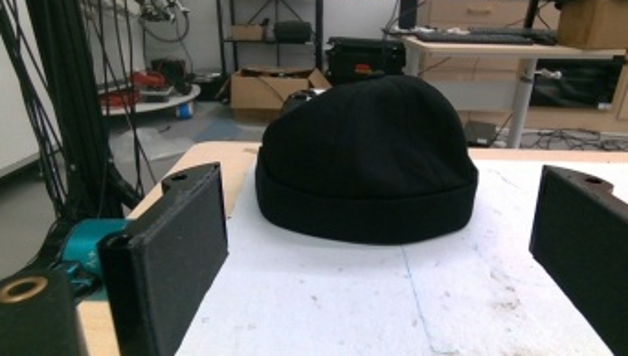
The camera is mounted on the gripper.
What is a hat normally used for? Covering the head
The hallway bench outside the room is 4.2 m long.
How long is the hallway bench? The hallway bench is 4.2 m long.
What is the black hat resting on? A white table surface
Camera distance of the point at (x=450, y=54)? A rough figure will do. Approx. 132 centimeters
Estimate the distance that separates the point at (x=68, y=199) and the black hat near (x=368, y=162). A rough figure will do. Approx. 102 centimeters
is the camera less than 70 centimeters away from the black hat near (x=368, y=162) Yes
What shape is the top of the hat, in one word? Rounded
